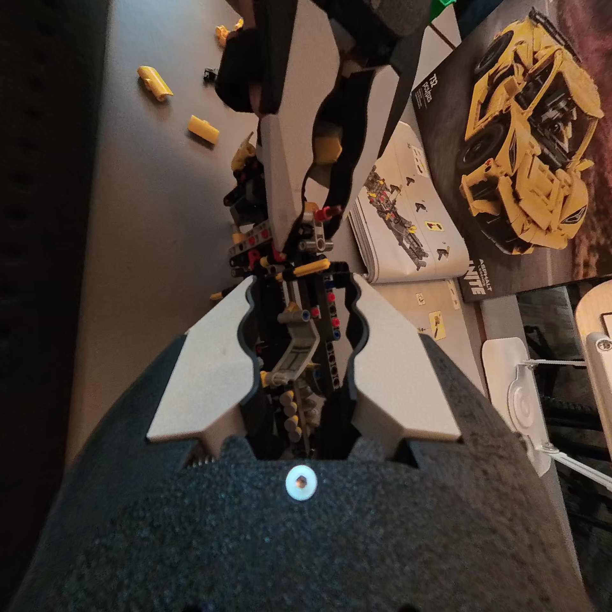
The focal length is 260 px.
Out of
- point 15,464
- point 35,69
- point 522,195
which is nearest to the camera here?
point 15,464

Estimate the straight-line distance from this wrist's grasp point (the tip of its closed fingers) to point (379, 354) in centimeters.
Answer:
7.9

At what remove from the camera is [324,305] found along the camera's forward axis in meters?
0.16

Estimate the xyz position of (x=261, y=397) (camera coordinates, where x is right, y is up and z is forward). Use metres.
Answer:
(-0.014, -0.028, 0.078)

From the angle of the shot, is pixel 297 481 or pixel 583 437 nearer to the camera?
pixel 297 481

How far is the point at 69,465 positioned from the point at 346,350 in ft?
0.72

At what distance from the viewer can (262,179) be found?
16.2 centimetres

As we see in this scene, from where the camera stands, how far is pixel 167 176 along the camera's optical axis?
0.21 m

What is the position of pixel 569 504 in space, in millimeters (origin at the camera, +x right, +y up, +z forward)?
(1856, -1394, 1806)

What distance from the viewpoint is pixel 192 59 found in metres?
0.24

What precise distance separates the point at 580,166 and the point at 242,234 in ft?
1.29

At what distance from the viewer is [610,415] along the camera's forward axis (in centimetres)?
28.3

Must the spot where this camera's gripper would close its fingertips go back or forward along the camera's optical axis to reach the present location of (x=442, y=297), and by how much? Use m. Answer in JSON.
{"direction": "forward", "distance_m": 0.219}

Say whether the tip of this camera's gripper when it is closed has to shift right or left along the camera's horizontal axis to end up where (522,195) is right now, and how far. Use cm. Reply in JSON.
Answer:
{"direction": "right", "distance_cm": 28.6}

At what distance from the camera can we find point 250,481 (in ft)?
0.16

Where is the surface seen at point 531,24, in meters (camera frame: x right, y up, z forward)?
(0.280, 0.350, 0.319)

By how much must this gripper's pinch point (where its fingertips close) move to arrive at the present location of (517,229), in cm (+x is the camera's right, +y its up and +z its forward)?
(28.6, 8.8, 19.4)

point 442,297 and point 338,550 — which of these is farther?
point 442,297

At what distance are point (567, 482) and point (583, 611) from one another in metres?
2.82

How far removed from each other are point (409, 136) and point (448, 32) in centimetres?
45.5

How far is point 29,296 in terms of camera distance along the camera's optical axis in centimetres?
13.7

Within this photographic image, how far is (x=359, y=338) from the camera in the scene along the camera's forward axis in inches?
4.06

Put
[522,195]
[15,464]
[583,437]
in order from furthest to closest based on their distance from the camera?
1. [583,437]
2. [522,195]
3. [15,464]

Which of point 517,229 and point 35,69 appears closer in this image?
point 35,69

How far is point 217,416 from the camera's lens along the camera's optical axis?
0.07m

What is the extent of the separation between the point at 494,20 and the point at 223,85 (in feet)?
1.51

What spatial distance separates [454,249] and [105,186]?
400mm
